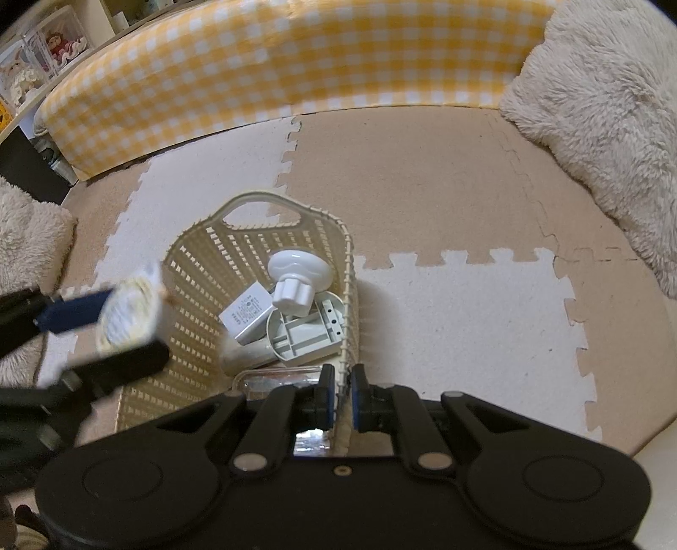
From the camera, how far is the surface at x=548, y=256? ~25.9 cm
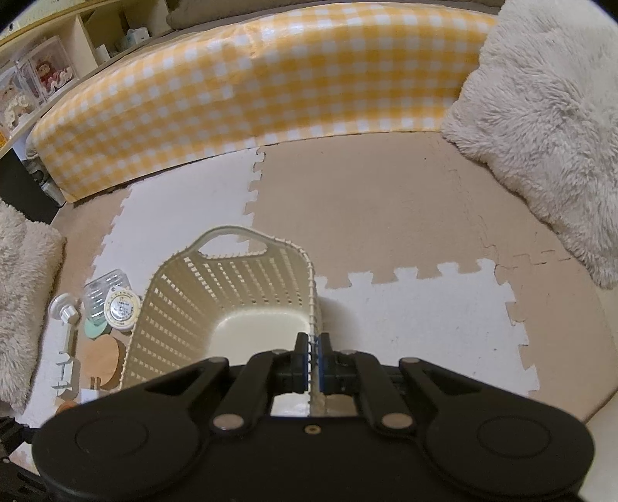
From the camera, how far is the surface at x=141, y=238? ~38.7 cm
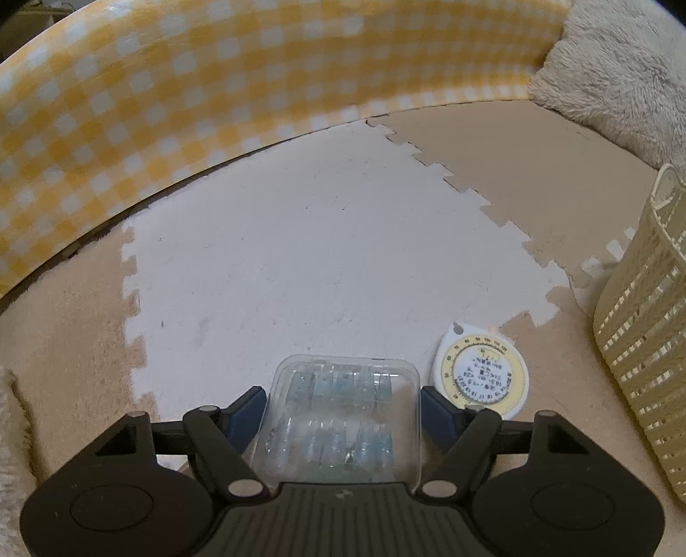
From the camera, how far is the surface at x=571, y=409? ~14.1 cm
